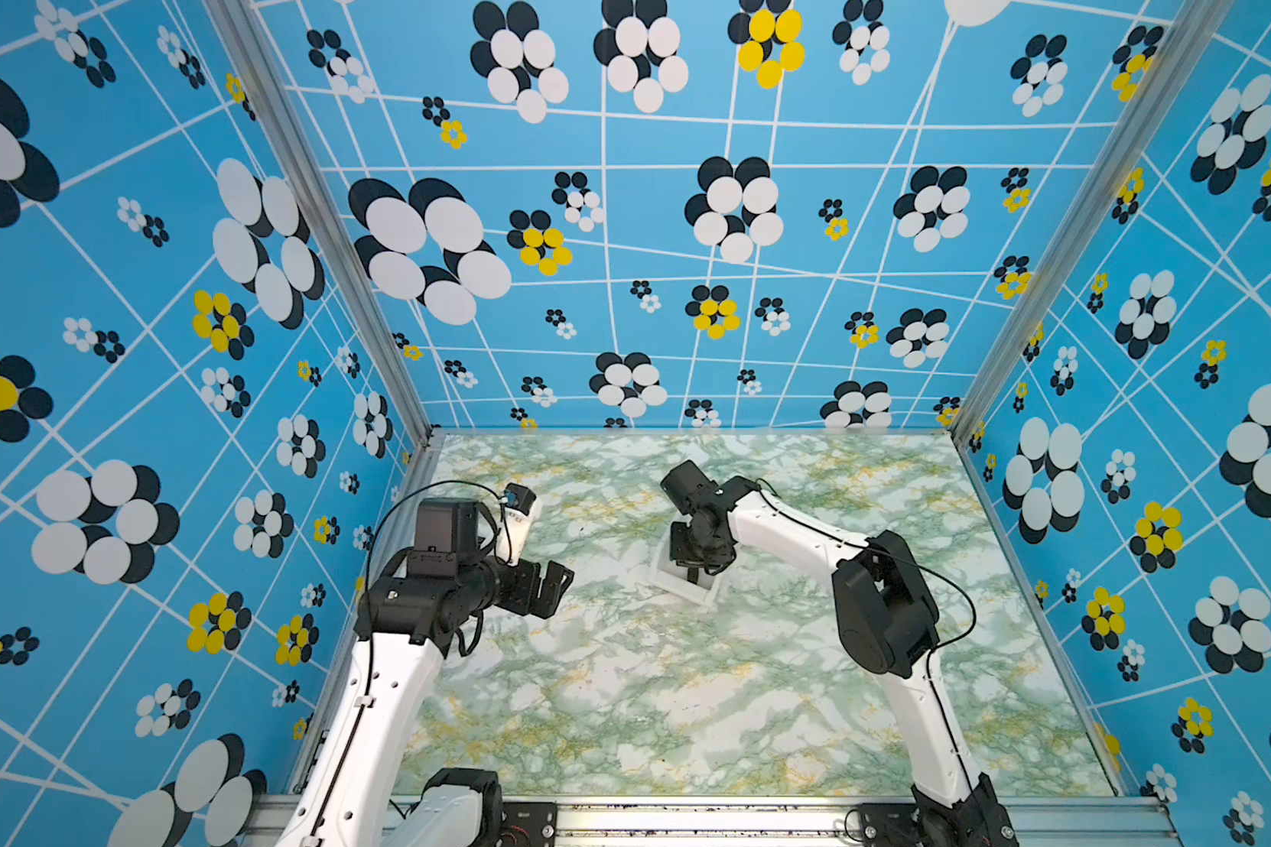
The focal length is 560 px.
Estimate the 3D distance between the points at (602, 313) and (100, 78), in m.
0.671
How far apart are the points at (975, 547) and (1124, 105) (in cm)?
69.2
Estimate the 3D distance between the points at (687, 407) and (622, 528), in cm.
32.2
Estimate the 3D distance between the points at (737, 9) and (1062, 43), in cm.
42.8
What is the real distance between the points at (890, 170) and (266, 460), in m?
1.012
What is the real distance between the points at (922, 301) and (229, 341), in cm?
107.6
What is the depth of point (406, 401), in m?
1.182
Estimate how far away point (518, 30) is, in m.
0.732
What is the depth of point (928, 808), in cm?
66.8
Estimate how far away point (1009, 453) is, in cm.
109.3
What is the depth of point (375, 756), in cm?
42.6
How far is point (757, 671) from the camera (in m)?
0.894
